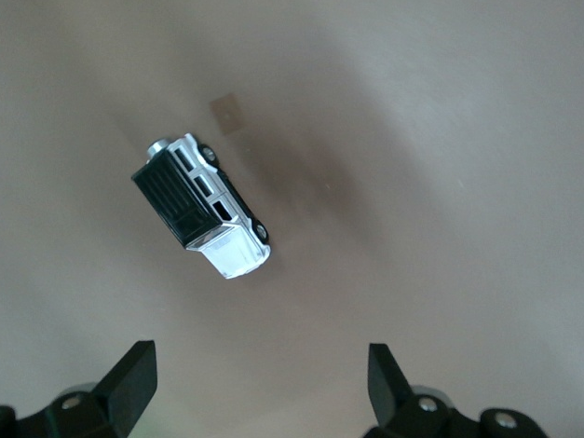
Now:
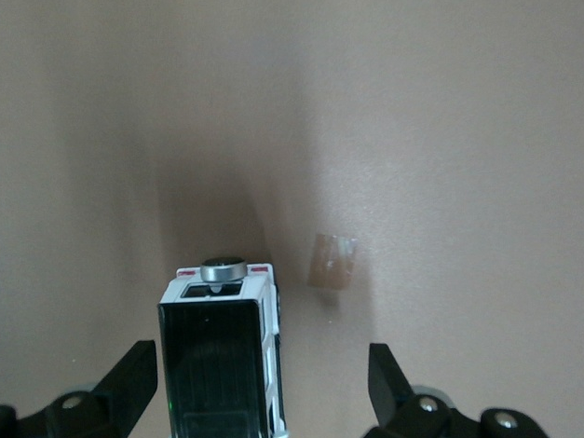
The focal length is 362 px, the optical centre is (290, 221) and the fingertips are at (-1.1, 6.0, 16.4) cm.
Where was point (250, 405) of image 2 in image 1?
[196, 204]
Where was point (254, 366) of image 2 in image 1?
[186, 183]
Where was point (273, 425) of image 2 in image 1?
[227, 215]
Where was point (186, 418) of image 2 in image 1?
[174, 225]
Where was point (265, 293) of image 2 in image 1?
[184, 145]
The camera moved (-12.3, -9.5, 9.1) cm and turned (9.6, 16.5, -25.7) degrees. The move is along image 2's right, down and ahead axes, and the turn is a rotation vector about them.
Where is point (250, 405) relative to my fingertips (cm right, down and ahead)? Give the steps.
Same point in image 1: (196, 204)
Lens distortion: small
Corrected for the turn = (196, 204) rotated by (-9.6, -16.5, 25.7) degrees = (82, 196)
Shift in y = 196 - 405 = -209 px
Pixels from centre = 196 - 221 = -25 px
Depth = (focal length * move down - pixels from centre * move ahead) / shift = (362 * (-9.5) - (-25) * 9.1) / (-209) = (-3439 - (-227.5)) / (-209) = -3211.5 / (-209) = 15.4 cm
Right of the camera = (x - centre x) * depth / focal length = (250 - 290) * 15.4 / 362 = -1.7 cm
Down from the camera = (y - centre y) * depth / focal length = (405 - 221) * 15.4 / 362 = 7.8 cm
Offset = (right, down, depth) - fingertips = (-1.7, 7.8, 15.4) - (-1.1, 6.0, 16.4) = (-0.6, 1.8, -1.0) cm
If I closed now, would that point be between the fingertips? no
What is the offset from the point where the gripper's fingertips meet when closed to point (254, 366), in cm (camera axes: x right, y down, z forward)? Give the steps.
Same point in image 1: (186, 183)
Lens distortion: small
Corrected for the turn = (186, 183) rotated by (-9.6, -16.5, 25.7) degrees = (83, 170)
Shift in y = 170 - 366 = -196 px
Pixels from centre = 170 - 221 = -51 px
Depth = (focal length * move down - pixels from centre * move ahead) / shift = (362 * (-9.5) - (-51) * 9.1) / (-196) = (-3439 - (-464.1)) / (-196) = -2974.9 / (-196) = 15.2 cm
Right of the camera = (x - centre x) * depth / focal length = (254 - 290) * 15.2 / 362 = -1.5 cm
Down from the camera = (y - centre y) * depth / focal length = (366 - 221) * 15.2 / 362 = 6.1 cm
Offset = (right, down, depth) - fingertips = (-1.5, 6.1, 15.2) - (-1.1, 6.0, 16.4) = (-0.4, 0.1, -1.2) cm
If I closed now, would that point be between the fingertips? yes
